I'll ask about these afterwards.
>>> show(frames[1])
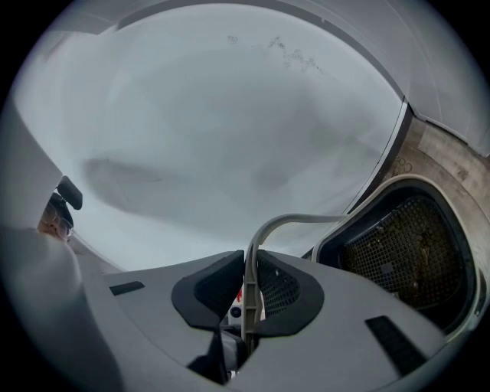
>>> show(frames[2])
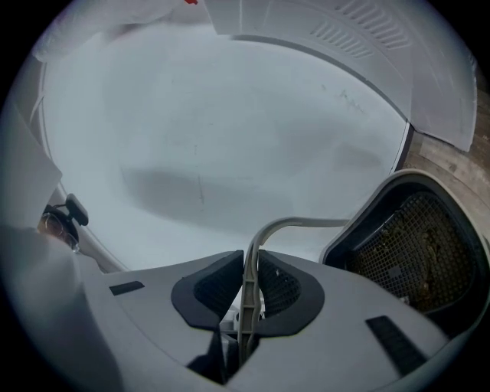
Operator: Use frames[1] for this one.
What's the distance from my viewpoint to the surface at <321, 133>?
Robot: 0.191 meters
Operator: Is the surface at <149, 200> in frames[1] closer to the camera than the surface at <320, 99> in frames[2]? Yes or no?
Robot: No
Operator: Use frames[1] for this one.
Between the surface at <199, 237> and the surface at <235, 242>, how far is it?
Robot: 0.141 meters
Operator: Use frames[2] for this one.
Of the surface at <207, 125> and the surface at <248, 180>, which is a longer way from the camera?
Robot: The surface at <248, 180>
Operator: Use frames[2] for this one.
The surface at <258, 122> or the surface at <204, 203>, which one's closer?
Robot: The surface at <258, 122>
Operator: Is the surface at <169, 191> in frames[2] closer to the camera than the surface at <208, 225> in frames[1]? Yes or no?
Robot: Yes
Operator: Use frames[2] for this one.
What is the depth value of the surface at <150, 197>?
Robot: 0.280 meters
